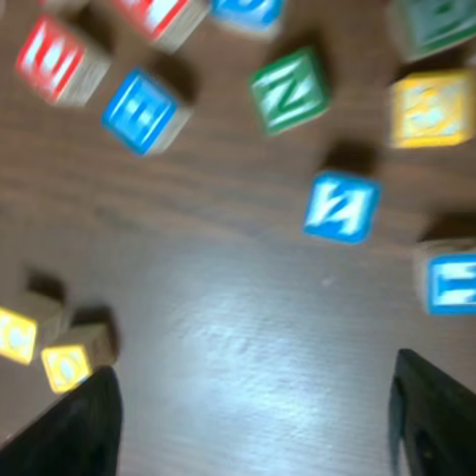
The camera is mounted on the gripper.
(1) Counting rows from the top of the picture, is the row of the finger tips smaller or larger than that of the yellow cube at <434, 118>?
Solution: larger
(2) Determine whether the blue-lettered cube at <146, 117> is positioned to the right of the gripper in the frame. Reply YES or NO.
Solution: NO
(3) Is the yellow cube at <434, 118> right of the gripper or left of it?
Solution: right
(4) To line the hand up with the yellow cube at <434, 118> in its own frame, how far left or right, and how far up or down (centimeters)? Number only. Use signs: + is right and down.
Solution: (8.5, -4.0)
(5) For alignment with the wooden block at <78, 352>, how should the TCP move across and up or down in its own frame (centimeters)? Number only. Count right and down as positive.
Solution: (-10.0, 9.9)
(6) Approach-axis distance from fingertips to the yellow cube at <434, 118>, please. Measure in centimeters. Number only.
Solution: 12.5
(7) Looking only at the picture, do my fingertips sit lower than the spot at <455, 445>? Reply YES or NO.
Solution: NO
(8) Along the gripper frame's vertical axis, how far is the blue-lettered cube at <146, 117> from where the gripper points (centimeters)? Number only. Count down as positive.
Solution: -3.6
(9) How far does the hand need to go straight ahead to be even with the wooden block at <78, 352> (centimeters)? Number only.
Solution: 13.2
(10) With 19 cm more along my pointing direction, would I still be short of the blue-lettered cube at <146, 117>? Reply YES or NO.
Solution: NO
